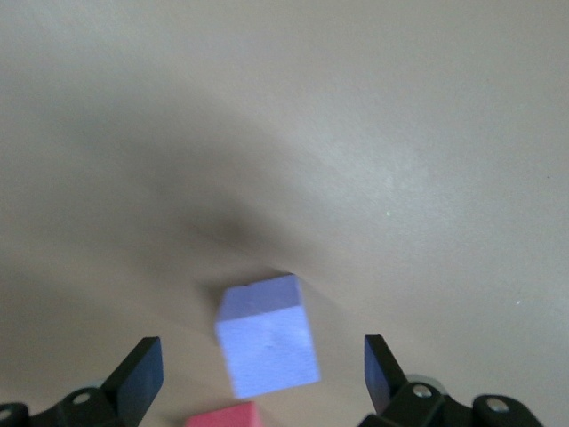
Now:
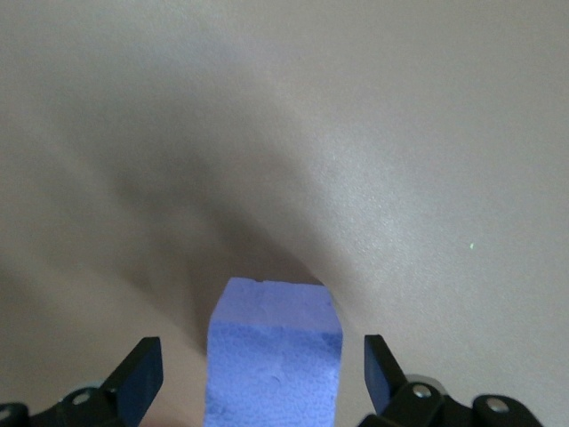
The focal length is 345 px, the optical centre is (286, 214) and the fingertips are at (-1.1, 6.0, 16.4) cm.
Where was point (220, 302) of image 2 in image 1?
[221, 309]
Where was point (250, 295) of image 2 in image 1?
[241, 298]
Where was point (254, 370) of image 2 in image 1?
[253, 346]
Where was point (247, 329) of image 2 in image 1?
[240, 321]
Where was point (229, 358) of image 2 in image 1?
[234, 343]
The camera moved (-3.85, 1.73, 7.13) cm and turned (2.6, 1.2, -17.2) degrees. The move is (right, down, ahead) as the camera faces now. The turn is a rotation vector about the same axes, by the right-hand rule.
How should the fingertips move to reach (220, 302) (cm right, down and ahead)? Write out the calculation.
Same point in image 1: (221, 309)
Lens distortion: small
Without the rotation = (221, 309) rotated by (-2.6, -1.2, 17.2) degrees = (185, 301)
Parallax in x = 185 - 220 = -35 px
Pixels from centre = 185 - 286 = -101 px
Depth = (focal length * move right - pixels from centre * move ahead) / parallax = (345 * (-3.85) - (-101) * 7.13) / (-35) = (-1328.25 - (-720.13)) / (-35) = -608.12 / (-35) = 17.4 cm
Right of the camera = (x - centre x) * depth / focal length = (220 - 286) * 17.4 / 345 = -3.3 cm
Down from the camera = (y - centre y) * depth / focal length = (302 - 214) * 17.4 / 345 = 4.4 cm
From the fingertips = (right, down, depth) - fingertips = (-3.3, 4.4, 17.4) - (-1.1, 6.0, 16.4) = (-2.2, -1.6, 1.0) cm
Between the fingers? maybe
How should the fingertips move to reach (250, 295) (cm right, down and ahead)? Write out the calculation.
Same point in image 1: (241, 298)
Lens distortion: small
Without the rotation = (241, 298) rotated by (-2.6, -1.2, 17.2) degrees = (208, 296)
Parallax in x = 208 - 250 = -42 px
Pixels from centre = 208 - 286 = -78 px
Depth = (focal length * move right - pixels from centre * move ahead) / parallax = (345 * (-3.85) - (-78) * 7.13) / (-42) = (-1328.25 - (-556.14)) / (-42) = -772.11 / (-42) = 18.4 cm
Right of the camera = (x - centre x) * depth / focal length = (250 - 286) * 18.4 / 345 = -1.9 cm
Down from the camera = (y - centre y) * depth / focal length = (295 - 214) * 18.4 / 345 = 4.3 cm
From the fingertips = (right, down, depth) - fingertips = (-1.9, 4.3, 18.4) - (-1.1, 6.0, 16.4) = (-0.8, -1.7, 2.0) cm
Between the fingers? no
